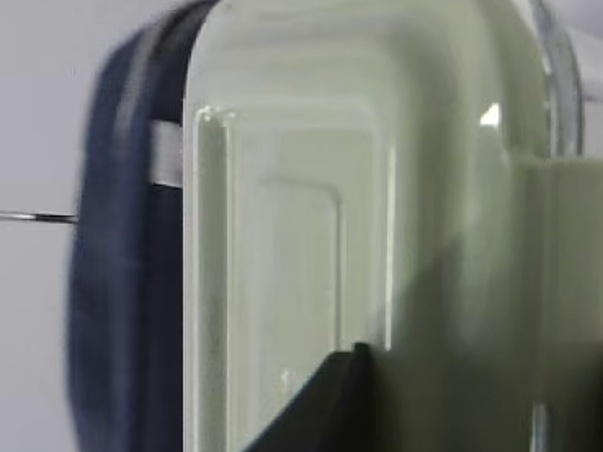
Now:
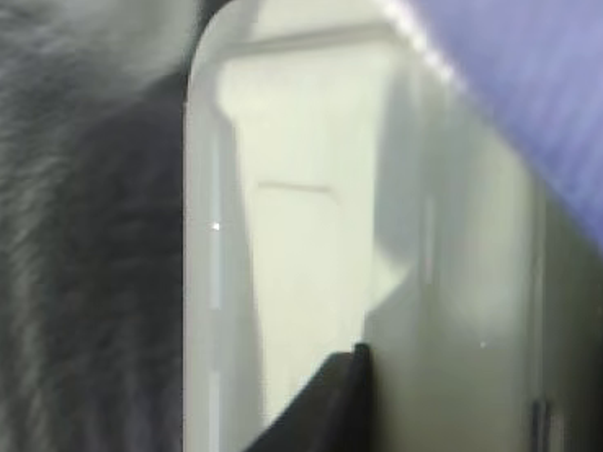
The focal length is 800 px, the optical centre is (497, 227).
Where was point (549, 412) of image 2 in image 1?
moved
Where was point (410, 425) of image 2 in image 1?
moved
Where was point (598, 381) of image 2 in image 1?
on the gripper
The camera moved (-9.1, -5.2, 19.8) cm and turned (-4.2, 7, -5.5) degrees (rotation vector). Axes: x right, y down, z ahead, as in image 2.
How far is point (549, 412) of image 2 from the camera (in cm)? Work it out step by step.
Match in image 1: it moved, so can't triangulate
Depth by eye ≈ 9.8 cm
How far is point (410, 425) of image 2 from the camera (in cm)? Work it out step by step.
Match in image 1: it moved, so can't triangulate
Depth by eye ≈ 10.6 cm
